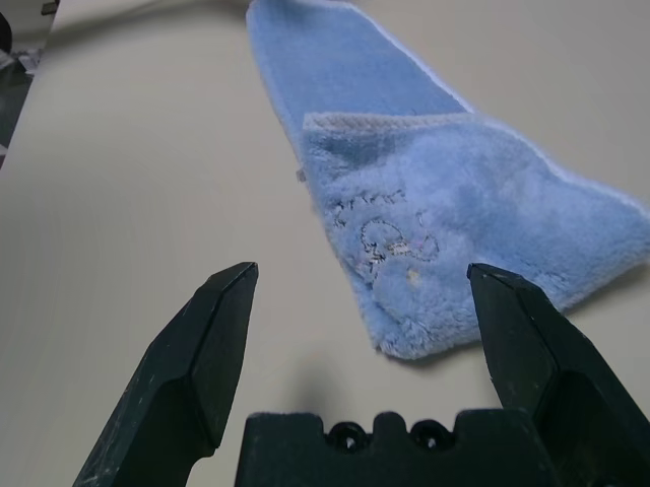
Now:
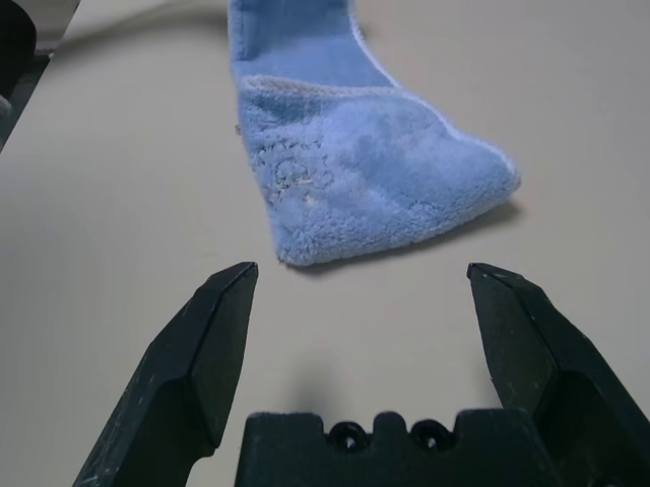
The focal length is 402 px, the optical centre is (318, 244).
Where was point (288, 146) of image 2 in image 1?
moved
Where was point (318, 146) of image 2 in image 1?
moved
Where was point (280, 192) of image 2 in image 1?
moved
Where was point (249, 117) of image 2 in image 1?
moved
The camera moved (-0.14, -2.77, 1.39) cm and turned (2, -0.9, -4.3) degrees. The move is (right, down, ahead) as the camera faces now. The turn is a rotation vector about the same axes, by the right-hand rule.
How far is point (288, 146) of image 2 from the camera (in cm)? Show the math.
In image 1: it moved, so can't triangulate
Estimated depth: about 24.2 cm
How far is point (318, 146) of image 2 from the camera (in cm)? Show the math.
In image 1: it moved, so can't triangulate
Estimated depth: about 24.0 cm
